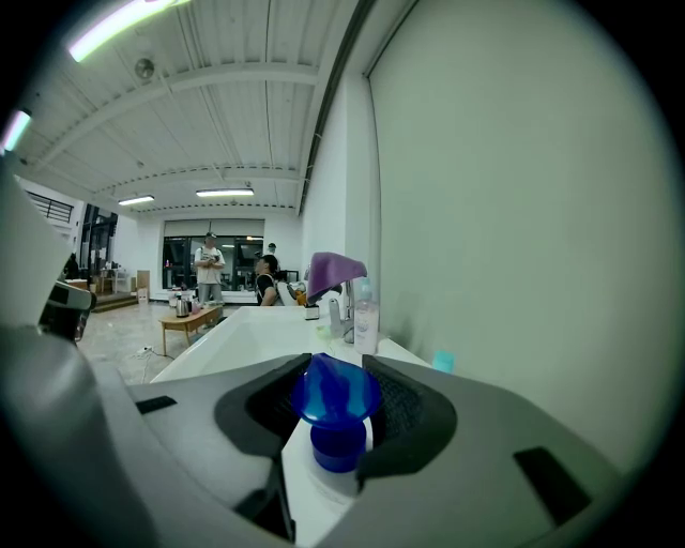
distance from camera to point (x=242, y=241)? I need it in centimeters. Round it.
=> Approximately 383 centimeters
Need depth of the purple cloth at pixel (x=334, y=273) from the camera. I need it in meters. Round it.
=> Approximately 0.43 meters
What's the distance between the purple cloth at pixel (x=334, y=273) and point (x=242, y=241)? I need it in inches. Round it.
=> Approximately 169 inches
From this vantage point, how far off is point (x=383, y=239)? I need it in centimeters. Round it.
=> Approximately 73 centimeters
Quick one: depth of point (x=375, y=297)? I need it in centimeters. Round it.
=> Approximately 77 centimeters
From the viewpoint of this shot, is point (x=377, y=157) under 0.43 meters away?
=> No
